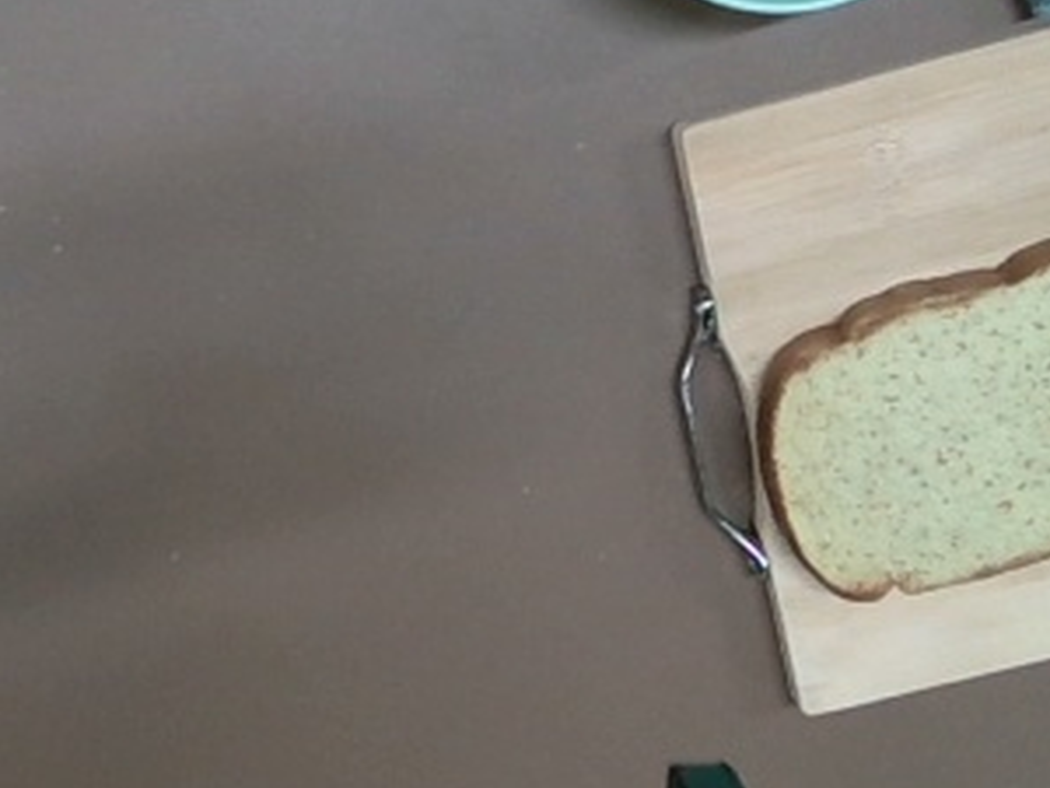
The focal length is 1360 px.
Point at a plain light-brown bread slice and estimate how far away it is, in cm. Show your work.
Position in the image: (971, 429)
Opposite edges: (924, 280), (1006, 570)
Span in pixels = sqrt((1006 - 924)^2 + (570 - 280)^2) = 301 px
Physical span: about 11.4 cm
Depth = focal length * physical span / span in pixels = 1360 * 11.4 / 301 = 51.5 cm
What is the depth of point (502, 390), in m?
0.508
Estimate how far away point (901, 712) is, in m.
0.534
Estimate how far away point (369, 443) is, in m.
0.512
